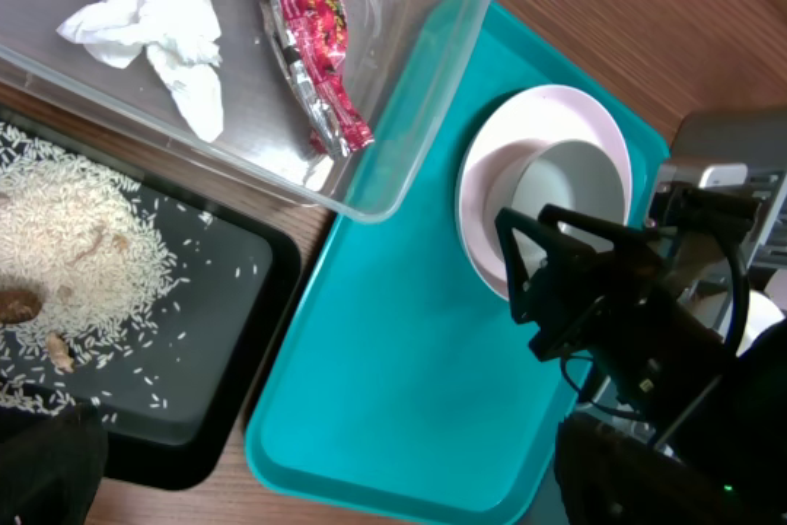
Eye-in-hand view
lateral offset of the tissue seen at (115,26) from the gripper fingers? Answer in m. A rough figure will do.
left: 0.12 m
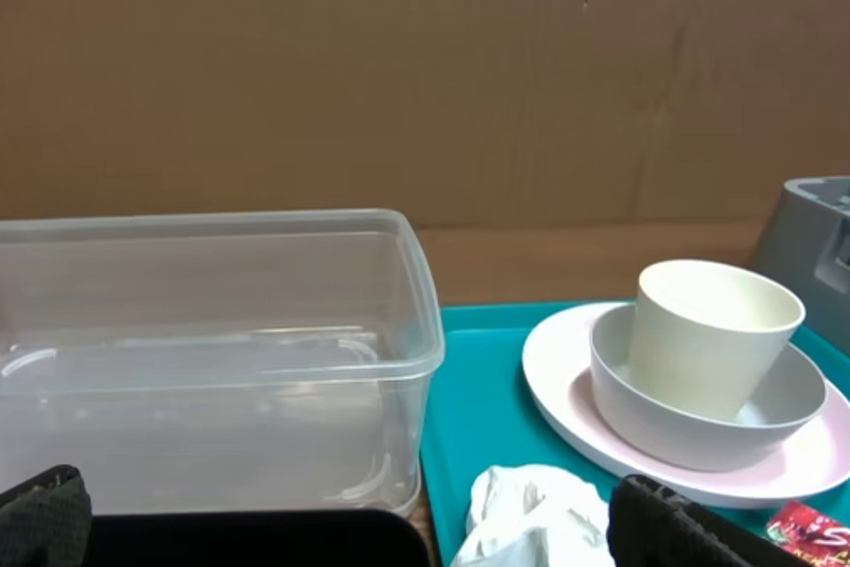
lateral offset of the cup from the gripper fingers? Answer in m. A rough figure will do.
right: 0.19 m
